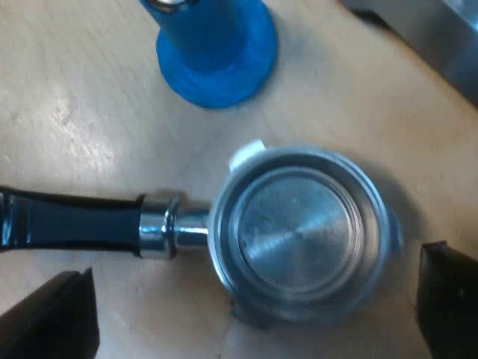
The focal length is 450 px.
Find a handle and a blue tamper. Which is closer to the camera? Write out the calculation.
Handle: pixel (37, 220), depth ≈ 18.0 cm
Blue tamper: pixel (216, 45), depth ≈ 16.0 cm
Compare the depths: 16.0 < 18.0
Closer: blue tamper
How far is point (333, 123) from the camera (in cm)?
19.2
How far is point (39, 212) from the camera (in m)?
0.180
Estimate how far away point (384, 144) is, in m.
0.188
